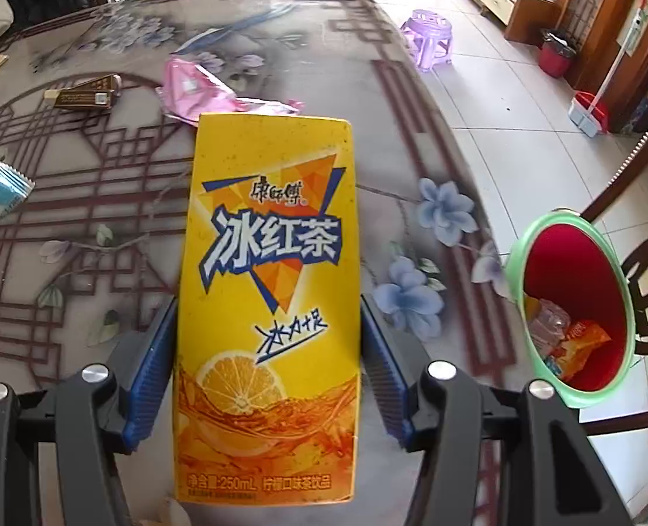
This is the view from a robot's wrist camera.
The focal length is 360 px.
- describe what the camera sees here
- A gripper is around a yellow drink carton over a flower-patterned table with some wrappers on it, with a green-rimmed bin to the right and a purple stool on the tiled floor behind.
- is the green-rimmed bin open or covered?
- Open
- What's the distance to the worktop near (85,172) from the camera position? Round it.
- around 28 centimeters
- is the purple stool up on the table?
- No, it's on the floor.
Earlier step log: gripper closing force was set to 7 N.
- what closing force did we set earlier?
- 7 N
